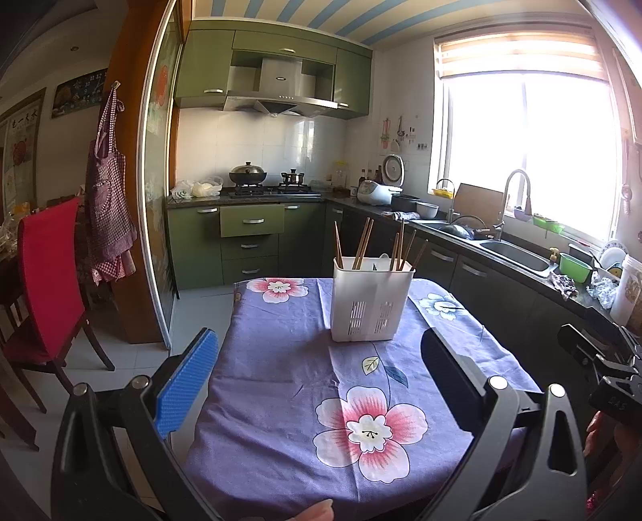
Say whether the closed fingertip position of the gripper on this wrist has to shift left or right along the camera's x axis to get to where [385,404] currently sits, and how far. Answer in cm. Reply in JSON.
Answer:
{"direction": "right", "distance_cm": 10.2}

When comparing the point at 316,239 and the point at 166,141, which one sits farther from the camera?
the point at 316,239

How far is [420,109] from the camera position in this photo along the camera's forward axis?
1.590 m

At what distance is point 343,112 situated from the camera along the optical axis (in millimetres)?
2078

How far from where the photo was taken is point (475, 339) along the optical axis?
1.530 feet

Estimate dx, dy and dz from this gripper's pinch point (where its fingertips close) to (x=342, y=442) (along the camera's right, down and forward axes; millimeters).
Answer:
(31, 202, 131)

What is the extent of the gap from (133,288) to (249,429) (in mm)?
1258

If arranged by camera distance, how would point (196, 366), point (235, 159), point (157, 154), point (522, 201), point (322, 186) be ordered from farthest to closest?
point (322, 186) → point (235, 159) → point (157, 154) → point (522, 201) → point (196, 366)

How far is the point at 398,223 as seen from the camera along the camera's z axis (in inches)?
50.03

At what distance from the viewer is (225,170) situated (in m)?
2.073

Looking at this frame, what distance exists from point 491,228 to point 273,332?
123.0 centimetres

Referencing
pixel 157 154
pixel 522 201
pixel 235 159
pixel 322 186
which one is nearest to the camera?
pixel 522 201

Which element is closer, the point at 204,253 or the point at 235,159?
the point at 204,253

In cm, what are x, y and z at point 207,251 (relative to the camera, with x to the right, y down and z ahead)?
(-84.8, -8.4, 174.7)

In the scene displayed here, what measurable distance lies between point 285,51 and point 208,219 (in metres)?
1.570

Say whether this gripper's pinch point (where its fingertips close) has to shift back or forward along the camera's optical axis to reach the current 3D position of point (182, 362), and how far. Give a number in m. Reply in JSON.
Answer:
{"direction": "back", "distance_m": 0.048}

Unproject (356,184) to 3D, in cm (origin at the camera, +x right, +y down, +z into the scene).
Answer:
(37.6, -79.6, 240.3)

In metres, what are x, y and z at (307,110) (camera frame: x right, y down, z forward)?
(-0.108, -1.392, 1.944)

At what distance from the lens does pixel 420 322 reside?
0.534 meters

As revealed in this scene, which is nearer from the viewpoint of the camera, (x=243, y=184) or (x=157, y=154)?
(x=157, y=154)

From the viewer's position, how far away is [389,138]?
1.961 meters

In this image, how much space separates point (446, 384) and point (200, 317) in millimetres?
1841

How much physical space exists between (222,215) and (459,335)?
1576 millimetres

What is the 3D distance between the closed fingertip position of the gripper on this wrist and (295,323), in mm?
399

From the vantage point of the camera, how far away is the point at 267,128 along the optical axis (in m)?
2.098

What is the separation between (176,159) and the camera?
6.006 ft

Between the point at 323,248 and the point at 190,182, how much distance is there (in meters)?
1.266
